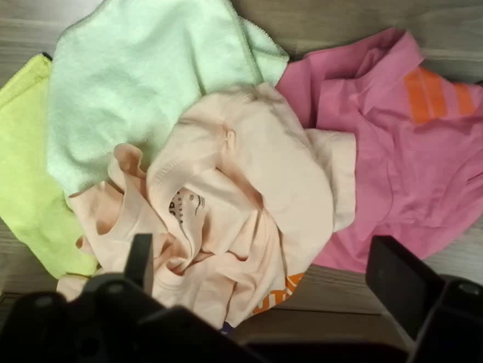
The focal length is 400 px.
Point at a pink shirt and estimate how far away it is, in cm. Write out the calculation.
Position in the image: (409, 168)
Edges: (395, 29), (441, 249)
Apparent span = sqrt((441 - 395)^2 + (249 - 29)^2) = 225 px
True span: about 21.5 cm
Depth = focal length * true span / apparent span = 400 * 21.5 / 225 = 38.2 cm
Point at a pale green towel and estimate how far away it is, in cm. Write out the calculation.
Position in the image: (146, 91)
Edges: (46, 129), (236, 12)
Apparent span = sqrt((236 - 46)^2 + (129 - 12)^2) = 223 px
True span: about 18.8 cm
Depth = focal length * true span / apparent span = 400 * 18.8 / 223 = 33.7 cm
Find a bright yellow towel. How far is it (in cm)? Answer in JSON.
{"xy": [14, 180], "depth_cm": 42.2}
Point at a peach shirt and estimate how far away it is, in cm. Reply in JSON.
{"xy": [228, 218], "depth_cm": 35.8}
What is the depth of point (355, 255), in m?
0.41
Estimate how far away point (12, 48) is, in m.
0.38
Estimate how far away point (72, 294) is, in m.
0.41
